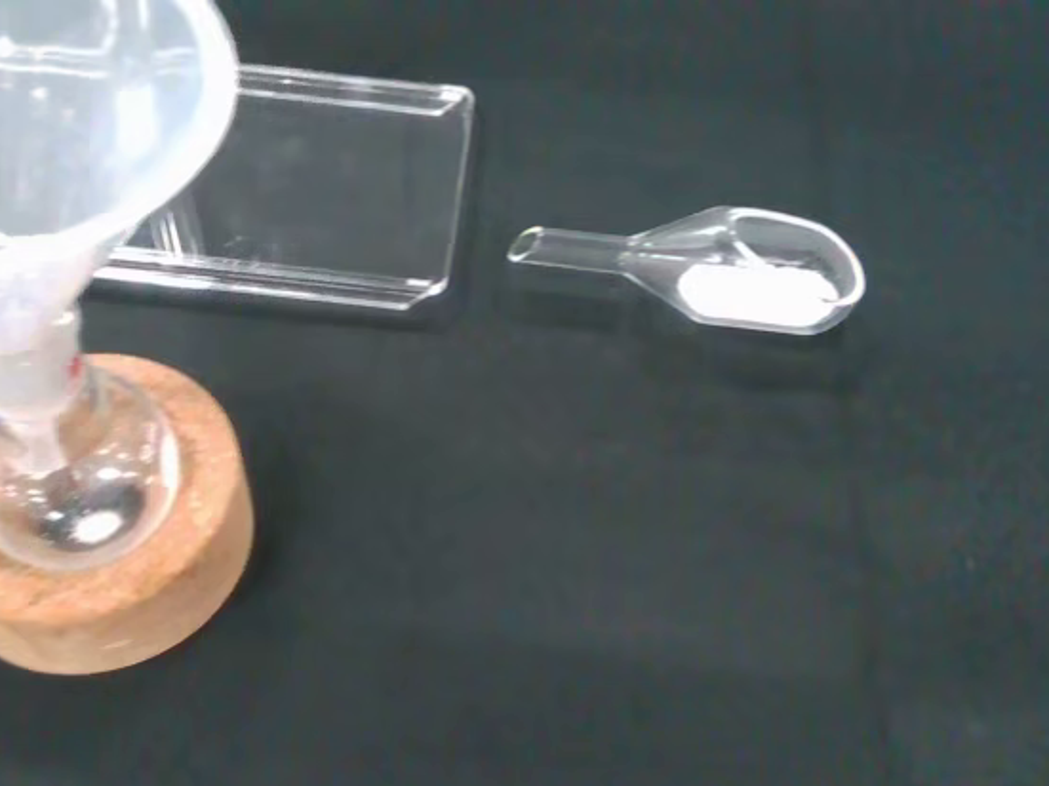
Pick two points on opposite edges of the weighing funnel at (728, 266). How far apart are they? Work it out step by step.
True span ≈ 10.9 cm
Edge pixels: (517, 238), (864, 284)
Span in the image = √((864 - 517)² + (284 - 238)²) = 350 px
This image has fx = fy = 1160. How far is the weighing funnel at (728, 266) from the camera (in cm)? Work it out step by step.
Distance from the camera = focal length · true span / span in the image = 1160 · 10.9 / 350 = 36.1 cm
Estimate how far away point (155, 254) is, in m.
0.373
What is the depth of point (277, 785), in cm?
28.1
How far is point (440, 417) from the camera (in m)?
0.343
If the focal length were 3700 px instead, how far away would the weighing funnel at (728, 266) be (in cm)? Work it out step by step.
Distance from the camera = focal length · true span / span in the image = 3700 · 10.9 / 350 = 115.2 cm
